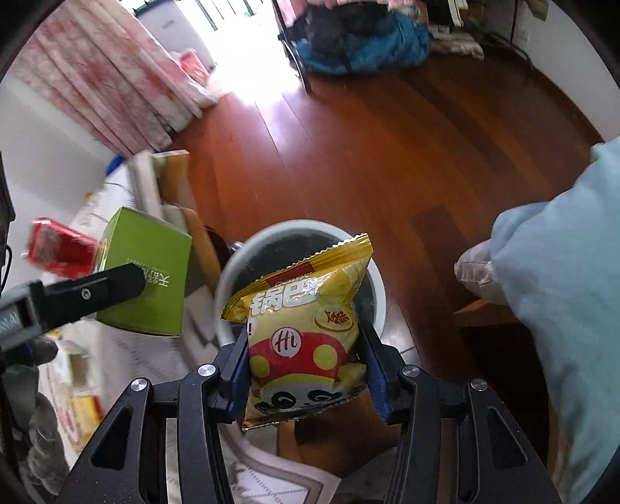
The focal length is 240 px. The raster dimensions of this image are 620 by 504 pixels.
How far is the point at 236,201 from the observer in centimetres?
69.7

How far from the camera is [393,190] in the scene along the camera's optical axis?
57.9cm

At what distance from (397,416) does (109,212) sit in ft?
1.195

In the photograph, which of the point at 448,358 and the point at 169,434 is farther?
the point at 448,358

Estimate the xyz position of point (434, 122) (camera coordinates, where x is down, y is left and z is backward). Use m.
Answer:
(-0.464, -0.416, -0.599)

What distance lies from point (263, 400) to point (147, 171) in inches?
13.85

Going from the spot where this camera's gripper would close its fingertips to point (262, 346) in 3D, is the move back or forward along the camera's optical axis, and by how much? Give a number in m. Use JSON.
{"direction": "back", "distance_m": 0.038}

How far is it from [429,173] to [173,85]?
107.0 cm

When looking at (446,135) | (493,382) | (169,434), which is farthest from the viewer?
(446,135)

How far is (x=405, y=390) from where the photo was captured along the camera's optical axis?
0.227 ft

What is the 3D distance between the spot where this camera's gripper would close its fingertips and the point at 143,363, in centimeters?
18.8

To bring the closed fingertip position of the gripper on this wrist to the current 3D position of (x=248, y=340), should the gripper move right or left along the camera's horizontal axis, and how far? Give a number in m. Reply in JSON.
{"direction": "left", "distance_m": 0.026}

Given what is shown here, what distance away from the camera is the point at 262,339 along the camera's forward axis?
92 mm

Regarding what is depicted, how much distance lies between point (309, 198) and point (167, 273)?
1.756 ft

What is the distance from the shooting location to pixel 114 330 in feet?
0.589

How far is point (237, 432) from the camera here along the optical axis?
0.261m

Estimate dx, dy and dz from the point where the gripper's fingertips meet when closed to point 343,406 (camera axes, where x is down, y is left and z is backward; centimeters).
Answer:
(29.0, -8.2, -34.8)

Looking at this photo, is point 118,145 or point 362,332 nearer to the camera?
point 362,332

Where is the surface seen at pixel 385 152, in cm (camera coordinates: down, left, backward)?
(-32.6, -22.8, -61.4)

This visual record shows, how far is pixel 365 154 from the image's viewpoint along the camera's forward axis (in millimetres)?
628

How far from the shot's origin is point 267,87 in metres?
0.846

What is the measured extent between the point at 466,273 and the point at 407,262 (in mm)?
247

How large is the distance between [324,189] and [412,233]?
0.861 ft

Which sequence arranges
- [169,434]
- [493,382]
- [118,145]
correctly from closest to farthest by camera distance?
1. [169,434]
2. [493,382]
3. [118,145]

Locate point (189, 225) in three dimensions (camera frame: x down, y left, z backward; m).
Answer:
(-0.066, 0.196, -0.360)

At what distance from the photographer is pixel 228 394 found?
0.070 m

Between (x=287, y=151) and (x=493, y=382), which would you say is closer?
(x=493, y=382)
